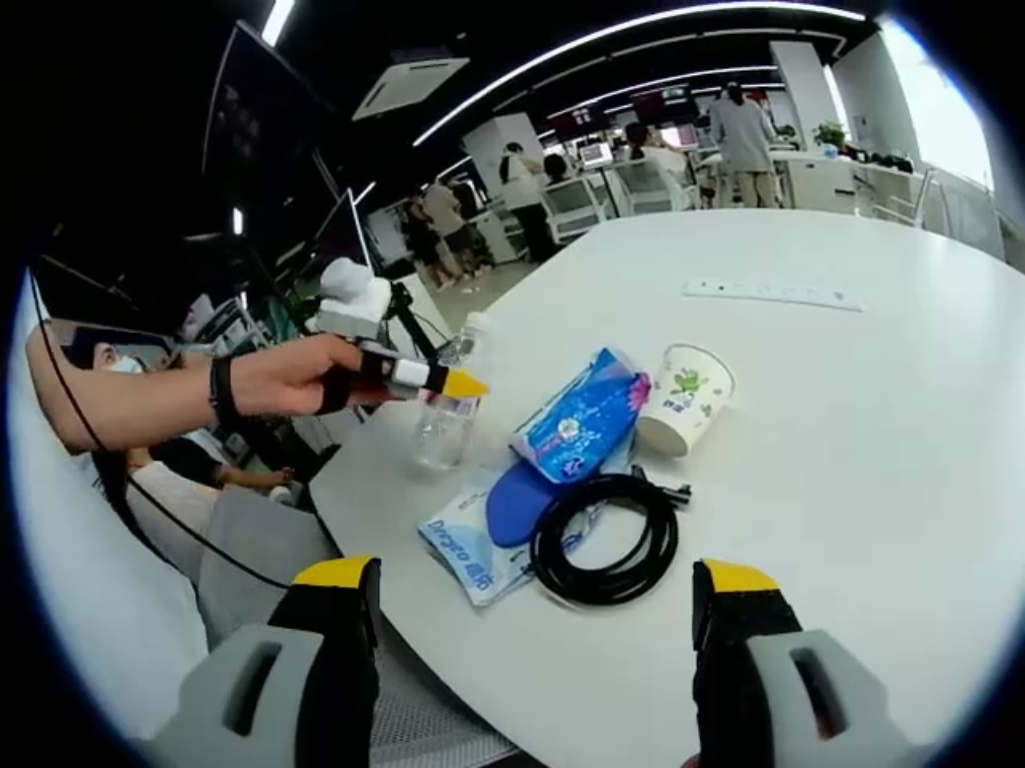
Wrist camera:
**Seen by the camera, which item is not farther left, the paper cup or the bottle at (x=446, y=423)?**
the paper cup

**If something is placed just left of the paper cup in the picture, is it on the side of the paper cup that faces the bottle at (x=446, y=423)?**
yes

